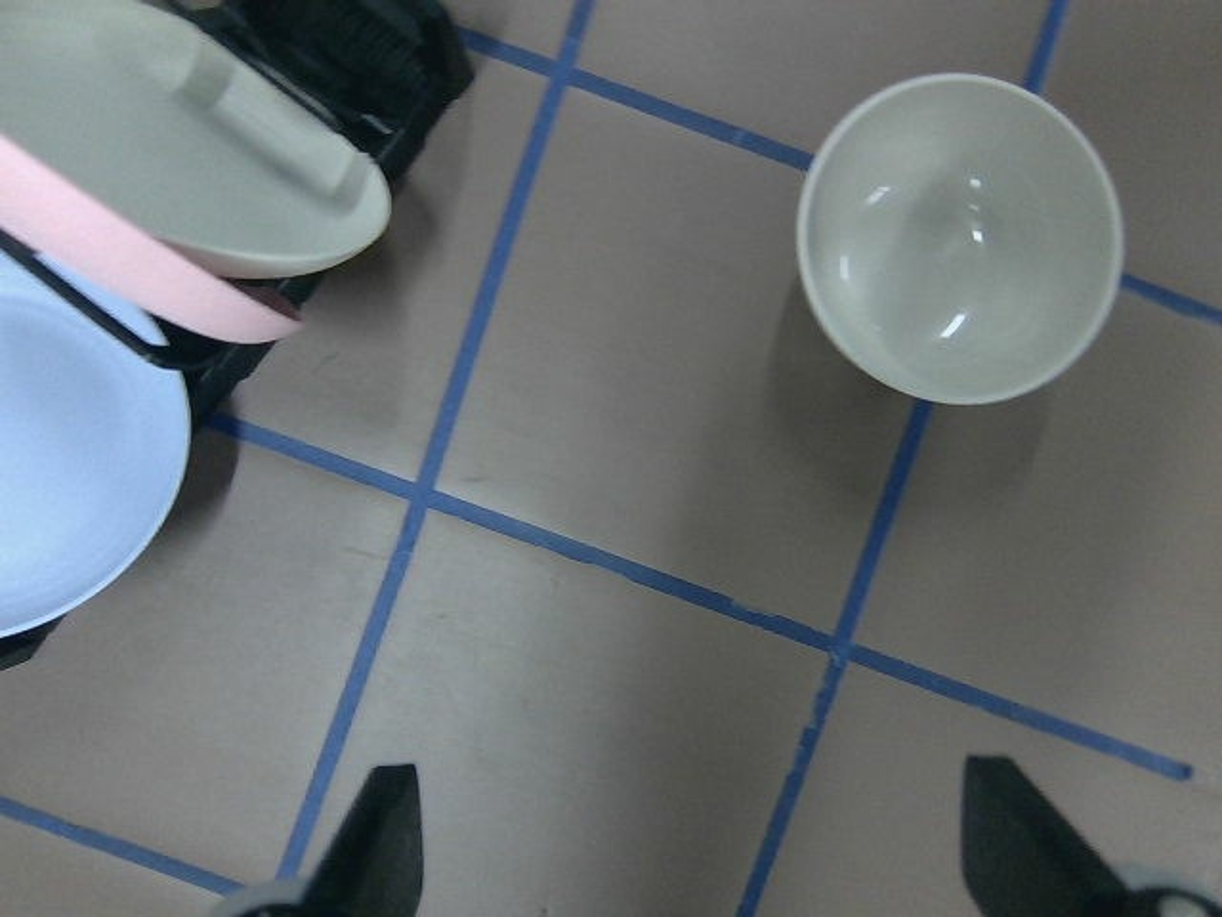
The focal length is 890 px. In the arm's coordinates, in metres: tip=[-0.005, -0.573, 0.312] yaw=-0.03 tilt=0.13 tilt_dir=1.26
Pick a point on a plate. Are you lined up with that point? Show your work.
Plate: at (96, 419)
Spot straight below the gripper: (623, 575)
Gap right in the picture ~ -0.269 m
Gap up in the picture ~ 0.088 m
Picture right, in the arm's axes = (cos(yaw), sin(yaw)) = (cos(-0.03), sin(-0.03)) = (1.000, -0.030)
Picture up, in the arm's axes = (-sin(yaw), cos(yaw)) = (0.030, 1.000)
Move = gap right * picture right + gap up * picture up = -0.269 * (1.000, -0.030) + 0.088 * (0.030, 1.000) = (-0.266, 0.096) m
New position = tip + move = (-0.005, -0.573) + (-0.266, 0.096) = (-0.271, -0.477) m
Length of the move = sqrt((-0.266)**2 + 0.096**2) = 0.283 m
Lined up (within 0.02 m)? 0.283 >= 0.02, so no
